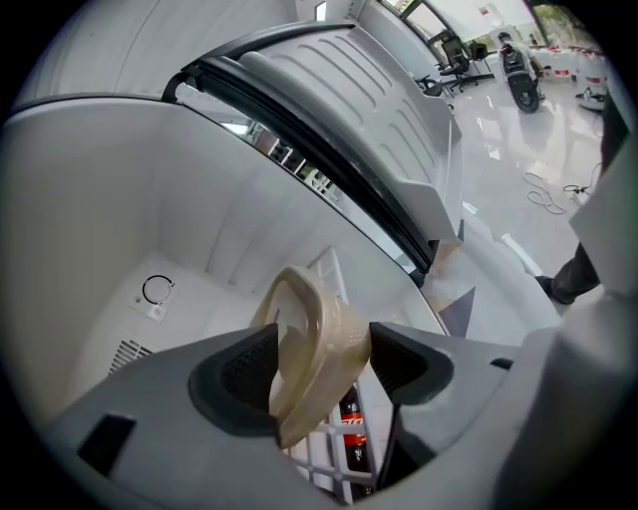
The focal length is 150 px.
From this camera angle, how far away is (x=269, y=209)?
0.157 metres

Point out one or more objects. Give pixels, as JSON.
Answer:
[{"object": "beige plastic container", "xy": [317, 343]}, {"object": "white wire shelf", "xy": [322, 466]}, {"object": "cola bottle", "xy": [352, 425]}]

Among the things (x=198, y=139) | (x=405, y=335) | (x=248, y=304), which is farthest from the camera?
(x=248, y=304)

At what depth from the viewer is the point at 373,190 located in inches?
6.19

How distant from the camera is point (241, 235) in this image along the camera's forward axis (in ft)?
0.565

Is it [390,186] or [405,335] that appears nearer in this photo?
[405,335]

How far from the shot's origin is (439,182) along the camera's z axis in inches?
10.00

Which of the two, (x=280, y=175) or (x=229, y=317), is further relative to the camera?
(x=229, y=317)

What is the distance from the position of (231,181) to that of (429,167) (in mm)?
350

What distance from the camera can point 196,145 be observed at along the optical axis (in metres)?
0.105

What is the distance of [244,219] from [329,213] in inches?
3.86

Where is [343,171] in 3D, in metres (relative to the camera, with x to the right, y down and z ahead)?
(0.023, -0.084, 0.144)

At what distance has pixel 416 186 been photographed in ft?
0.513

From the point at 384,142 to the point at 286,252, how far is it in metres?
0.208

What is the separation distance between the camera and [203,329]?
0.517ft

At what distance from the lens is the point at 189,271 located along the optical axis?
187mm

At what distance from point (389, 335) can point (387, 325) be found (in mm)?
11

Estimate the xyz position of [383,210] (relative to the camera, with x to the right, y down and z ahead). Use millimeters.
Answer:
(76, -51, 172)
